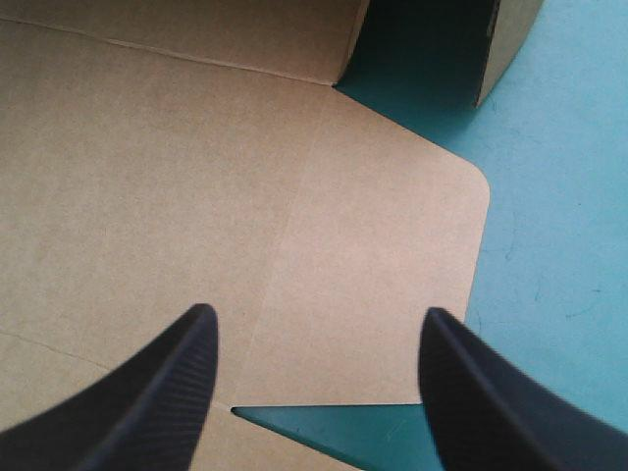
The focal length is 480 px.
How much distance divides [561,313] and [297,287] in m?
0.129

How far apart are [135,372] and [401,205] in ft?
0.629

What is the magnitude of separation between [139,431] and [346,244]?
0.189 meters

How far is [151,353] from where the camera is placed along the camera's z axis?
9.2cm

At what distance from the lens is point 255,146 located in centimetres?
27.7

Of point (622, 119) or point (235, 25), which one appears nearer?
point (622, 119)

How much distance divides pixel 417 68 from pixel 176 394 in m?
0.235

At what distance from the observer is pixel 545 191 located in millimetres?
251

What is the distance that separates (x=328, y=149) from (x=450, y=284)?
0.320ft

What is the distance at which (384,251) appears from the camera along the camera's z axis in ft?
0.828

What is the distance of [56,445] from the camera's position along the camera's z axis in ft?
0.206

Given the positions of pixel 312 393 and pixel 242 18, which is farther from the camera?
pixel 242 18

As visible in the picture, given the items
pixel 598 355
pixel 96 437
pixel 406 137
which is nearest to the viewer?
pixel 96 437

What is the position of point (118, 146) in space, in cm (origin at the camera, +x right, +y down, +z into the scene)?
(-11.5, -3.9, 28.8)

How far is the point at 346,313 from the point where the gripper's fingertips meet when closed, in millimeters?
127

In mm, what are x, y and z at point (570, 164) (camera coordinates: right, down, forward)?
(133, -25, 253)

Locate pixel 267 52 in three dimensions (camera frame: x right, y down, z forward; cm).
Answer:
(-2.7, -9.6, 29.2)

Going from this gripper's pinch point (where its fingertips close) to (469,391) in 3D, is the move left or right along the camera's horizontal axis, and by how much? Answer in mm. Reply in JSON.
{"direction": "right", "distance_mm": 27}

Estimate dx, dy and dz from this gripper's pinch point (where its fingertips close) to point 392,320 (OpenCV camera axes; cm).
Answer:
(3.9, 2.2, 12.1)

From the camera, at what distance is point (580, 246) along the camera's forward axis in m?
0.242

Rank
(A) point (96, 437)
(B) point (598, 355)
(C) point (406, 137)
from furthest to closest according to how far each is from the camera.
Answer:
(C) point (406, 137)
(B) point (598, 355)
(A) point (96, 437)

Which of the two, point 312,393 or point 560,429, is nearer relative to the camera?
point 560,429

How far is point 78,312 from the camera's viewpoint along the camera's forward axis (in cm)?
26.4

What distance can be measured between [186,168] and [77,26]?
4.96 inches

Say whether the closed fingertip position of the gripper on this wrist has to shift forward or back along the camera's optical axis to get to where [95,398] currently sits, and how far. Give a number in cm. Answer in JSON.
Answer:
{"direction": "back", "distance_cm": 4.5}

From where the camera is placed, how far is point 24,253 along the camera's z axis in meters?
0.276

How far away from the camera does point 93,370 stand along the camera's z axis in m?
0.255
